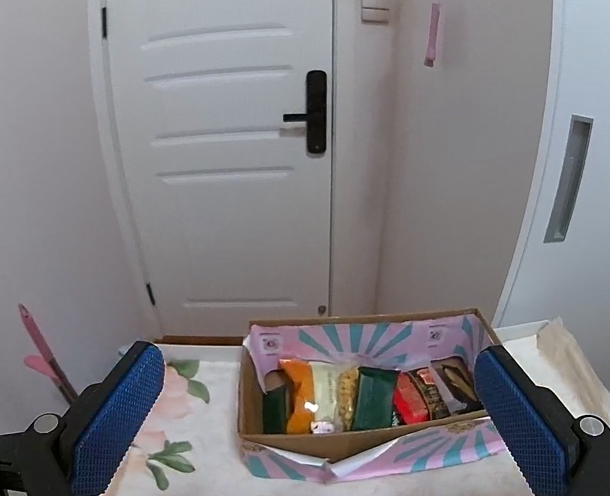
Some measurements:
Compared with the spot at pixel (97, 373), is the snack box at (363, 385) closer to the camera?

Yes

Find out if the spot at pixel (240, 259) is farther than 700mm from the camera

Yes

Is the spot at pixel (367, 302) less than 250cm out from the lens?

Yes

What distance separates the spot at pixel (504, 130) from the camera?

Close to 49cm.

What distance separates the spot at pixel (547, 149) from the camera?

It's about 41cm away.

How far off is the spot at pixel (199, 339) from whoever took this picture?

Around 159cm.

